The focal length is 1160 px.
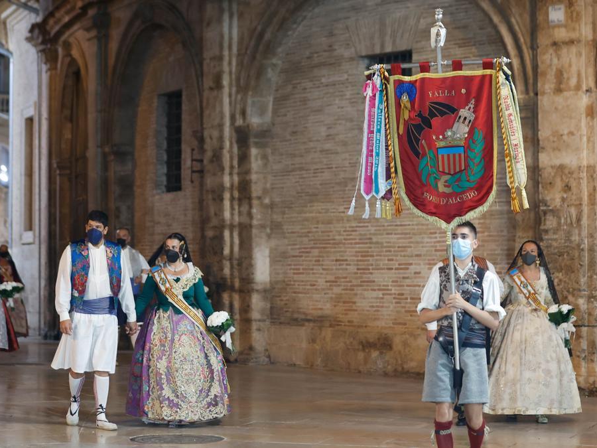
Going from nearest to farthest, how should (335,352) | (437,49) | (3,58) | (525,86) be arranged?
(437,49) < (525,86) < (335,352) < (3,58)

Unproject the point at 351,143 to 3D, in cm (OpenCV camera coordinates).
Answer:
(75, -114, 1654)

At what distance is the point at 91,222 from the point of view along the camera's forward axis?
10396mm

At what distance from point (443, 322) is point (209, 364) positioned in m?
3.22

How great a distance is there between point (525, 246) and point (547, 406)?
1540 millimetres

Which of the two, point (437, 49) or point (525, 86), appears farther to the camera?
point (525, 86)

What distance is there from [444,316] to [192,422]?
139 inches

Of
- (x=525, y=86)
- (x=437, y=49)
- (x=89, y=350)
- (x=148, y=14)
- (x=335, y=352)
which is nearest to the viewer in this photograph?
(x=437, y=49)

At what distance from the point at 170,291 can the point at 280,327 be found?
7.13m

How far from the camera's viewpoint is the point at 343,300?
54.7 ft

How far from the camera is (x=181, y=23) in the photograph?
1925cm

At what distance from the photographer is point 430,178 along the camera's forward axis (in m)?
8.60

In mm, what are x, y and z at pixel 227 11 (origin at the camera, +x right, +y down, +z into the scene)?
(-1087, -3266, 17851)

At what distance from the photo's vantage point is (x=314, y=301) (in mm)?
17108

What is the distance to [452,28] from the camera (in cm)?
1535

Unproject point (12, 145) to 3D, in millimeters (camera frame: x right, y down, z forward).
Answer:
(-6995, -1918, 28277)

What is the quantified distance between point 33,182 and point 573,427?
18352mm

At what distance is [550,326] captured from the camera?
11.2m

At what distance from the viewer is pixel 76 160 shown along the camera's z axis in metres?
24.2

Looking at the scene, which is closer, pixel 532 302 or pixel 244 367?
pixel 532 302

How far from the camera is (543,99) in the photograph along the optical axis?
13.8 metres

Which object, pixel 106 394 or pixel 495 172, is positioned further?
pixel 106 394

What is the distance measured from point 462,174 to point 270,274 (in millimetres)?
9477
